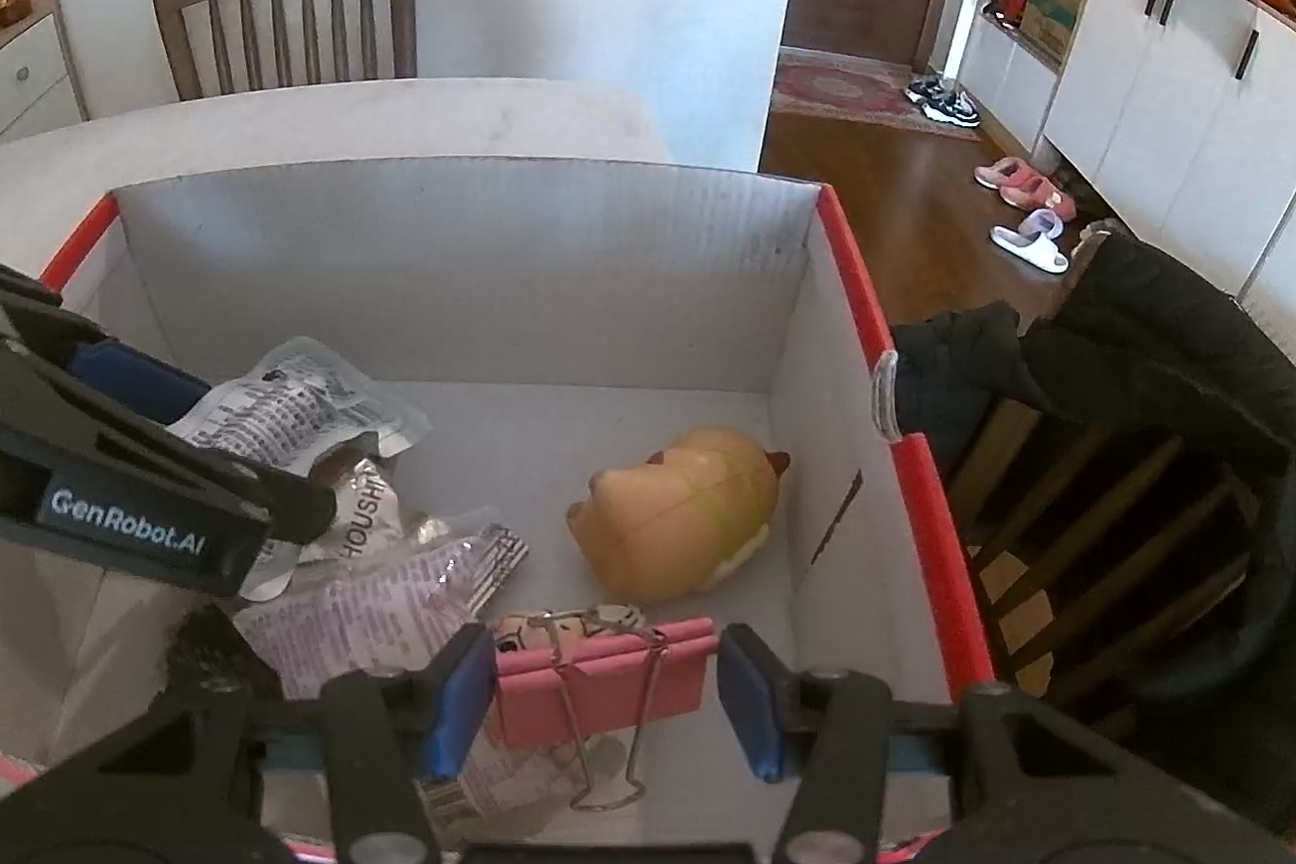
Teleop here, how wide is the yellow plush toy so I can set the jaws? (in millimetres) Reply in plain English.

From the image, the width of the yellow plush toy is estimated at 45 millimeters.

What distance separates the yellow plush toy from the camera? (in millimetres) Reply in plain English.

From where the picture was taken, the yellow plush toy is about 224 millimeters away.

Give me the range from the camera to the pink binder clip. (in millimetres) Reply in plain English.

The scene depth at the pink binder clip is 150 millimeters.

